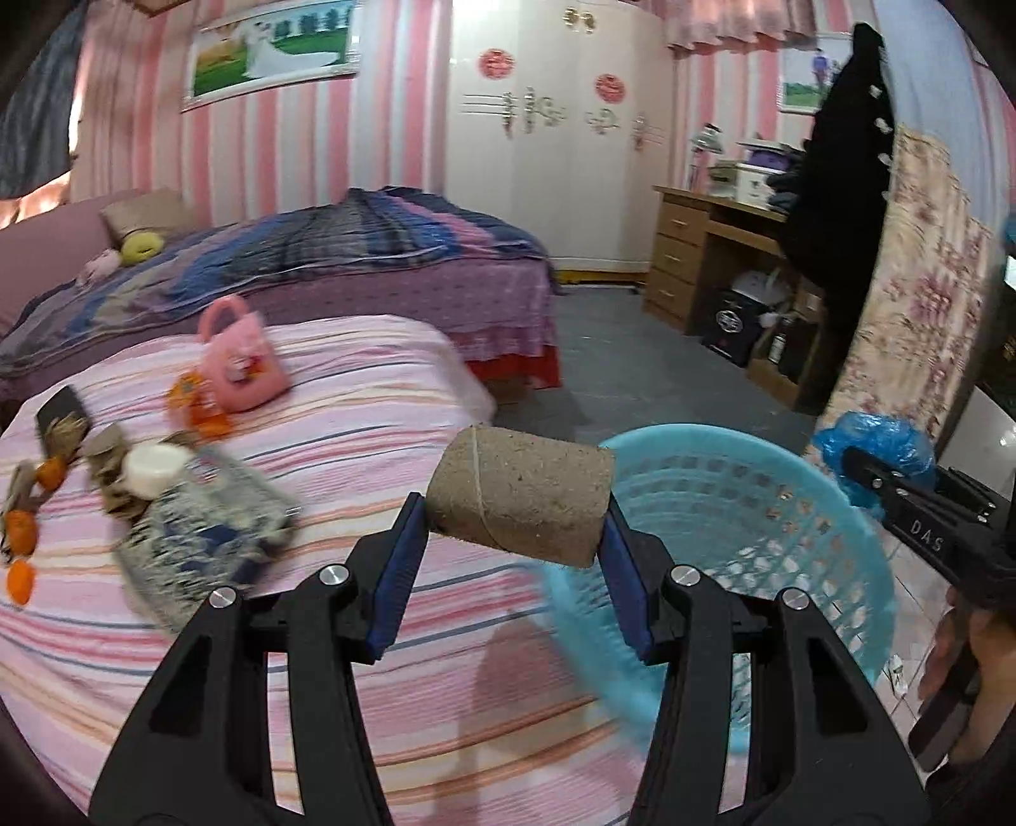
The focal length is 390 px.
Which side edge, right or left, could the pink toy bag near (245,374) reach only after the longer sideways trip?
right
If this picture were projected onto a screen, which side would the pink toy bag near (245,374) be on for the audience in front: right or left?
left
